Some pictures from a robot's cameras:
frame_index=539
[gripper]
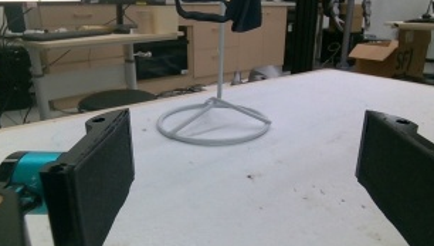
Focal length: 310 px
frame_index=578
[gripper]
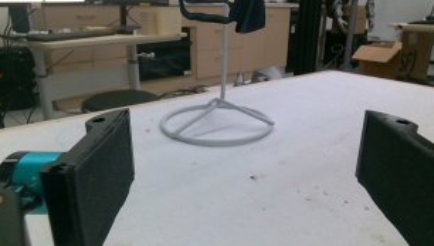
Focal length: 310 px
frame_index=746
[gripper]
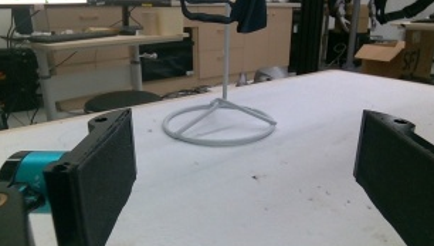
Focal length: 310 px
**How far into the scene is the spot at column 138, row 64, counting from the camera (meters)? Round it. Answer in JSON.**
{"answer_m": 2.0}

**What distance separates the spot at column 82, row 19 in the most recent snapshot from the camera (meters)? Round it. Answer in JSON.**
{"answer_m": 2.3}

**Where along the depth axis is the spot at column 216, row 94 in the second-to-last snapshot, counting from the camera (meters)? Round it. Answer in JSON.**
{"answer_m": 0.5}

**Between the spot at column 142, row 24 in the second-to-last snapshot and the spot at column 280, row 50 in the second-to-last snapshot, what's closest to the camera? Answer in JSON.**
{"answer": "spot at column 142, row 24 in the second-to-last snapshot"}

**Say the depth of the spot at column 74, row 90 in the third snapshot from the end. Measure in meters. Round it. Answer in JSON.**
{"answer_m": 1.8}

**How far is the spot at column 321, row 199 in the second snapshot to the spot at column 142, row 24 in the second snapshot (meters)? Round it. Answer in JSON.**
{"answer_m": 1.6}

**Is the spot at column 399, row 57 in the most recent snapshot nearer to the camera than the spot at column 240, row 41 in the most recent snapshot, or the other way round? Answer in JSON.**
{"answer": "spot at column 399, row 57 in the most recent snapshot"}

